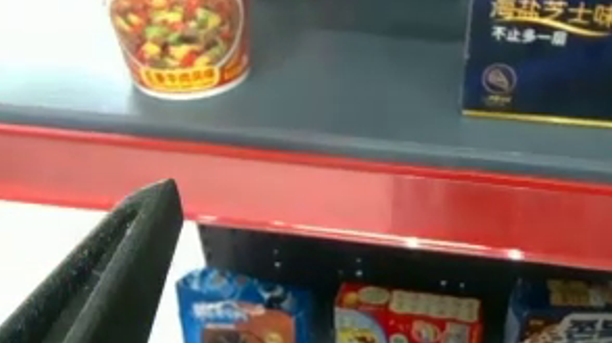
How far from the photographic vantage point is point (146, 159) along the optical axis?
1.160 ft

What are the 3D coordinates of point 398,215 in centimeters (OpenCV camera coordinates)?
(4.4, 2.1, 32.0)

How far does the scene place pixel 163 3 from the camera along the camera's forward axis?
342 mm

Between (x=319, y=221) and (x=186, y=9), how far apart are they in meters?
0.12

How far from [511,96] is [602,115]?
46 mm

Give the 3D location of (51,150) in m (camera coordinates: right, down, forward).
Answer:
(-0.128, -0.009, 0.367)

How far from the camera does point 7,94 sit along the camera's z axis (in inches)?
15.21

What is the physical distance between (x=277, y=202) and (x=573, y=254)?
0.471 feet

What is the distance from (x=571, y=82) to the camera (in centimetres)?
32.3

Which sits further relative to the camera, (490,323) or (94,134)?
(490,323)

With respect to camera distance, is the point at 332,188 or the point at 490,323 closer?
the point at 332,188

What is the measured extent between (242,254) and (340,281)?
106 millimetres

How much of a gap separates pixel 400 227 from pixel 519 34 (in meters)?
0.11

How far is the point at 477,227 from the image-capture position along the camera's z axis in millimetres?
311

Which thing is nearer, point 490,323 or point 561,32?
point 561,32

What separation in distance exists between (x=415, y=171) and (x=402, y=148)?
0.01 m

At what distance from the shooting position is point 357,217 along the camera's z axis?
12.86 inches

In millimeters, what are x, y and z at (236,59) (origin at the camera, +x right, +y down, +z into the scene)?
(-36, -59, 380)

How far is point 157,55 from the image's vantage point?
0.36 m

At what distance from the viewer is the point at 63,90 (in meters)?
0.39

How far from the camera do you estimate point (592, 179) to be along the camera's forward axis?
0.975ft
